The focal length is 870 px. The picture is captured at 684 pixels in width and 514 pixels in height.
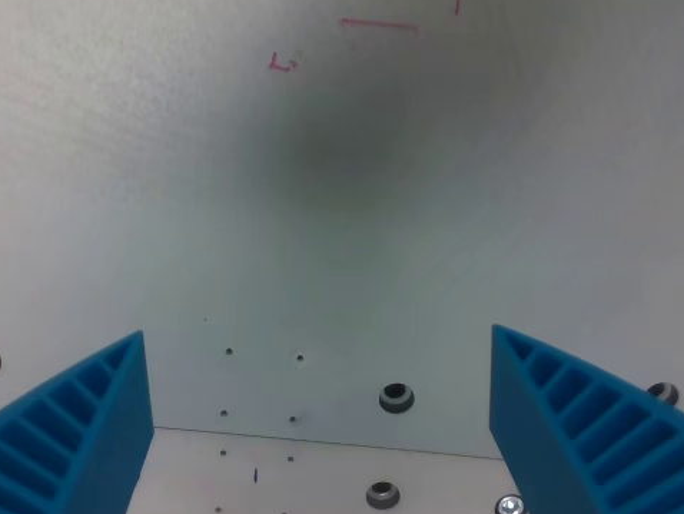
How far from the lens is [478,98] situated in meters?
0.396

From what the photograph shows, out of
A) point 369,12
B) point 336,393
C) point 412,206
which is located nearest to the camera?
point 369,12

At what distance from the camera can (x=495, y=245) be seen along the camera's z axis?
424 mm

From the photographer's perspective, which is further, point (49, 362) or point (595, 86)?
point (49, 362)

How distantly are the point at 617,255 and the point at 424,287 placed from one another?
0.308ft

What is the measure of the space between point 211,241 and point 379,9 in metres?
0.131

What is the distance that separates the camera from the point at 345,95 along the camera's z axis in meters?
0.393

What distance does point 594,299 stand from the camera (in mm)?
438

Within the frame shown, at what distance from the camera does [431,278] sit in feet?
1.410

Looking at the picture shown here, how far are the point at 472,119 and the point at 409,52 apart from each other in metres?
0.042

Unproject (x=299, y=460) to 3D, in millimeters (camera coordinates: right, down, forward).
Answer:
(-23, 111, 468)

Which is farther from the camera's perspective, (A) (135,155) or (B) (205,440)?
(B) (205,440)

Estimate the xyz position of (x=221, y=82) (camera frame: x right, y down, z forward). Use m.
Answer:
(-0.054, -0.077, 0.389)

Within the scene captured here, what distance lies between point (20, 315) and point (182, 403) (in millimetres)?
93

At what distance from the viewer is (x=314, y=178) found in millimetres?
407

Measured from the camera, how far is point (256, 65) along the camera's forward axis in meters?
0.387

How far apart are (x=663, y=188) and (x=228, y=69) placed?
0.209m

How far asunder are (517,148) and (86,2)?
0.200 meters

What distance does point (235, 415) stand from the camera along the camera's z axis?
455mm

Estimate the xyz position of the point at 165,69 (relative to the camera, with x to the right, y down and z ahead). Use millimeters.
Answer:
(-78, -82, 386)

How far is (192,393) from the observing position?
1.471ft

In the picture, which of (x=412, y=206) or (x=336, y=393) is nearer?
(x=412, y=206)

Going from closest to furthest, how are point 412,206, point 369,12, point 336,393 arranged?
point 369,12
point 412,206
point 336,393
